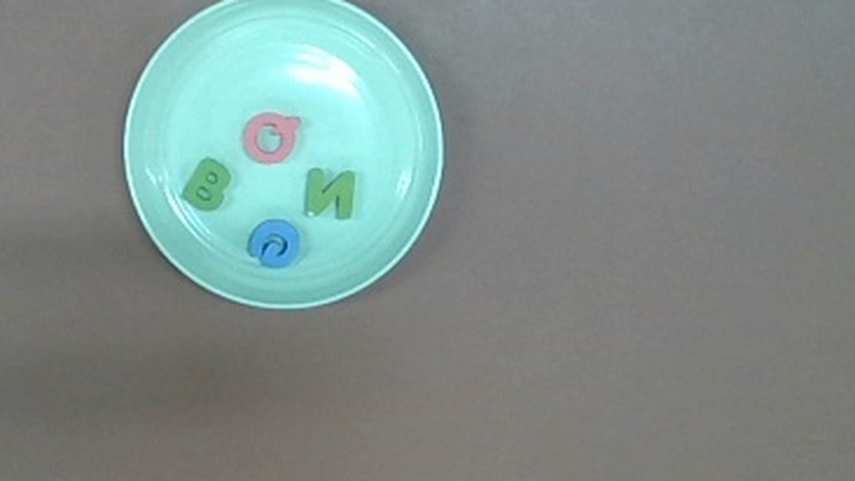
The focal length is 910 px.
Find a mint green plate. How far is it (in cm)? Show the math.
Pixel: (286, 134)
Endpoints: (124, 149), (442, 149)
Size in the image = 442 - 124 = 318 px
True size ~ 19.8 cm
Distance = focal length * true size / size in the image = 910 * 19.8 / 318 = 56.7 cm
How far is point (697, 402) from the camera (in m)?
0.608
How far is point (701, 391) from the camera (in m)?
0.607
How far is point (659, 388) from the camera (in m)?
0.607
